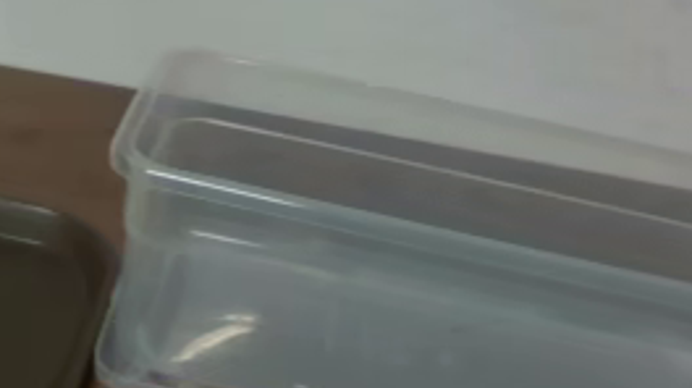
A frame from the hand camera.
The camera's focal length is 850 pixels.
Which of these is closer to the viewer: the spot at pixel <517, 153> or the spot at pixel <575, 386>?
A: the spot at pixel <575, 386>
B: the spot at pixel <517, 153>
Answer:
A
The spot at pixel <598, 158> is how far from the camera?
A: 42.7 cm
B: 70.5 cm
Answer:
A
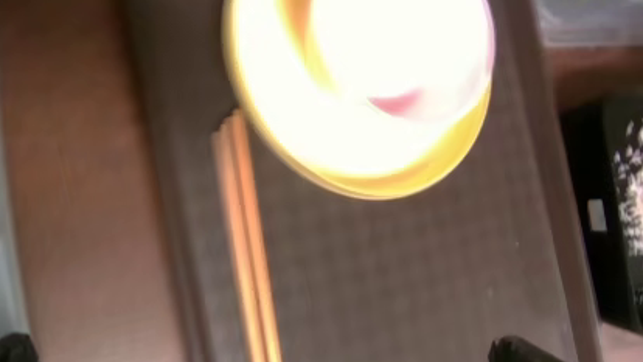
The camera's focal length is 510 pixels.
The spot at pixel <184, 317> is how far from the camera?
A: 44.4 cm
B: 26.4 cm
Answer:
B
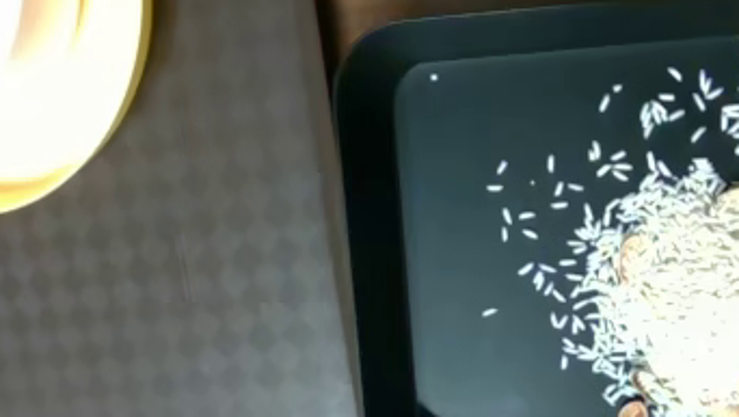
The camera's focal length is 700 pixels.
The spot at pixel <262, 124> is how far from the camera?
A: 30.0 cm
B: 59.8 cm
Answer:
A
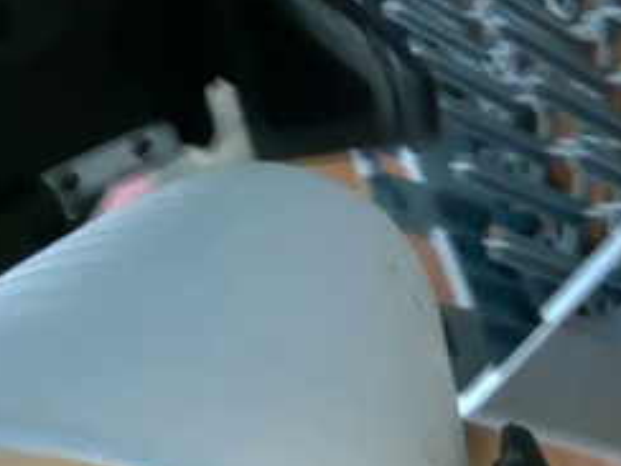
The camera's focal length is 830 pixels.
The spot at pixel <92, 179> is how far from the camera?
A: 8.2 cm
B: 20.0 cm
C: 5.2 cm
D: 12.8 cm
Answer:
B
